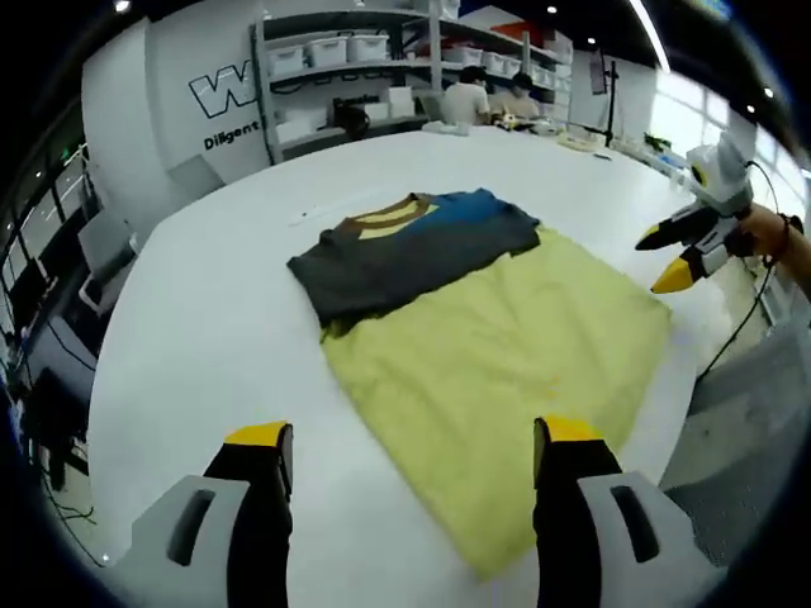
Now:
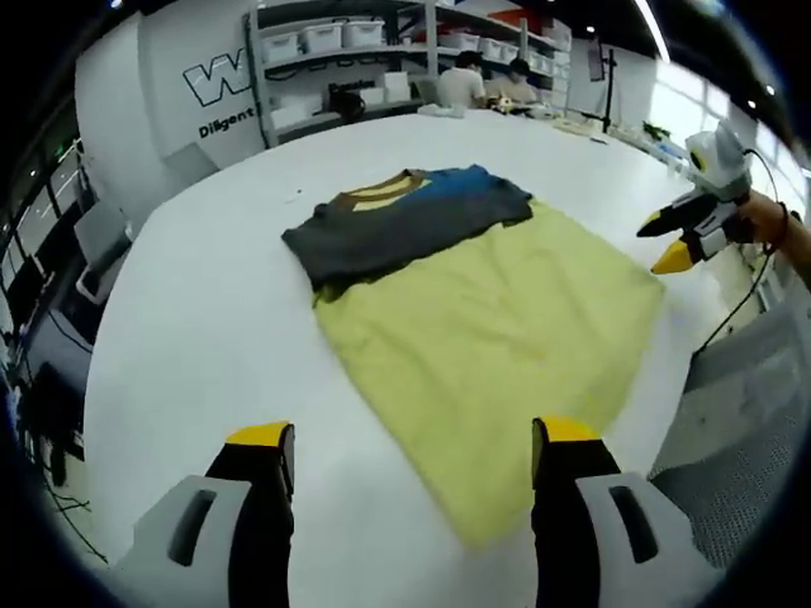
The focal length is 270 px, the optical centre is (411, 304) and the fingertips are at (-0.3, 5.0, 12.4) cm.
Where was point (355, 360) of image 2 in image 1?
[365, 400]
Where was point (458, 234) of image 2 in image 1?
[465, 266]
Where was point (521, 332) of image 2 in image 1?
[530, 367]
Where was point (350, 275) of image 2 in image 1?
[358, 310]
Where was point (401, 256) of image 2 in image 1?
[408, 289]
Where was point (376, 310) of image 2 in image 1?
[385, 347]
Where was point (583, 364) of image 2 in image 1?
[589, 397]
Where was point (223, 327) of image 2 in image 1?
[229, 356]
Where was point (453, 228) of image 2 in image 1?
[460, 259]
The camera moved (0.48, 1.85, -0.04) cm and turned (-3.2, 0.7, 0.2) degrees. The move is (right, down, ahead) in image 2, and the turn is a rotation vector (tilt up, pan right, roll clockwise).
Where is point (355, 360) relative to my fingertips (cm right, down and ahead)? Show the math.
Same point in image 1: (365, 400)
Lens distortion: too large to triangulate
Estimated depth ≈ 19.4 cm
Right of the camera ≈ -4.2 cm
Down from the camera ≈ 4.2 cm
Offset = (right, down, depth) - fingertips = (-4.2, 4.2, 19.4) - (-0.3, 5.0, 12.4) = (-3.9, -0.8, 7.0) cm
Would the fingertips close on that exact spot? no
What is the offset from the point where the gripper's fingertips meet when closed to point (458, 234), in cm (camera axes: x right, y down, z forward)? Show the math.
Same point in image 1: (465, 266)
Lens distortion: too large to triangulate
Estimated depth ≈ 28.7 cm
Right of the camera ≈ 5.1 cm
Down from the camera ≈ -7.6 cm
Offset = (right, down, depth) - fingertips = (5.1, -7.6, 28.7) - (-0.3, 5.0, 12.4) = (5.4, -12.6, 16.3) cm
Would the fingertips close on that exact spot? no
